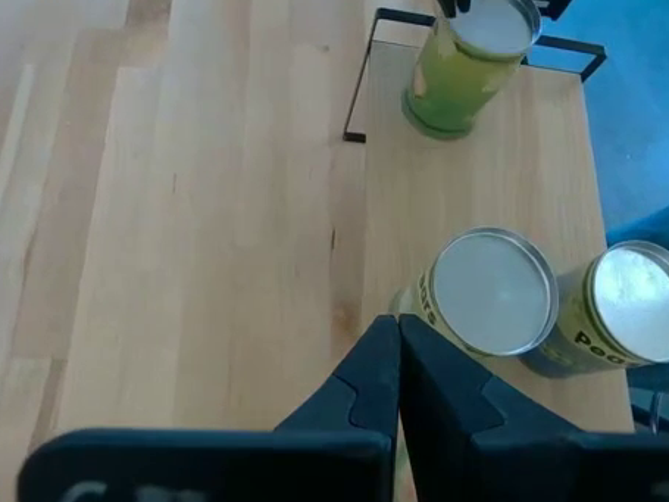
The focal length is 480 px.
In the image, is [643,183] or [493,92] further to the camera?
[643,183]

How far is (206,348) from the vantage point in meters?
0.446

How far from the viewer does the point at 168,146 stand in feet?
1.671

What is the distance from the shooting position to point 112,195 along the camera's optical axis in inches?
19.00

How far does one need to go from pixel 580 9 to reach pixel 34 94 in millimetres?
2043

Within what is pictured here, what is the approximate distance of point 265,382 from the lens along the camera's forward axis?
0.444 metres

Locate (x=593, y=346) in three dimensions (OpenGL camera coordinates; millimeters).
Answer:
(144, -53, -259)

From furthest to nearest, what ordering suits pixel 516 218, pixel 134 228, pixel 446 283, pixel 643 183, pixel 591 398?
pixel 643 183
pixel 134 228
pixel 516 218
pixel 591 398
pixel 446 283

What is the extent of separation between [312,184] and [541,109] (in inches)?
9.37

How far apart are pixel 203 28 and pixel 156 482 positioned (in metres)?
0.618

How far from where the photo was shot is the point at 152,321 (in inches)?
17.60

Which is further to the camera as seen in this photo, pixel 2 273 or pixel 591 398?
pixel 2 273

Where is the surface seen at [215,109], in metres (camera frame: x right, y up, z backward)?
(-0.132, 0.157, -0.533)

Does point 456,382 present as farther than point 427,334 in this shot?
No

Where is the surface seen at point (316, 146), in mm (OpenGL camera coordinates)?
(-19, 117, -535)

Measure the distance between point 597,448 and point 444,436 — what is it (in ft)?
0.119

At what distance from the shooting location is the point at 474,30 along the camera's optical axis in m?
0.300

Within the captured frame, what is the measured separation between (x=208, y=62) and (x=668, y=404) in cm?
141.2

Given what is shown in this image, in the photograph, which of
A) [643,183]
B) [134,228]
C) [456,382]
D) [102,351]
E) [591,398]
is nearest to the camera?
[456,382]

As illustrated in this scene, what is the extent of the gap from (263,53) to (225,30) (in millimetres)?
55

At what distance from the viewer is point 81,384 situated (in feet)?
1.379

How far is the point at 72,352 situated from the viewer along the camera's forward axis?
1.405ft

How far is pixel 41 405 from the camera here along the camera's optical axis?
0.411 m
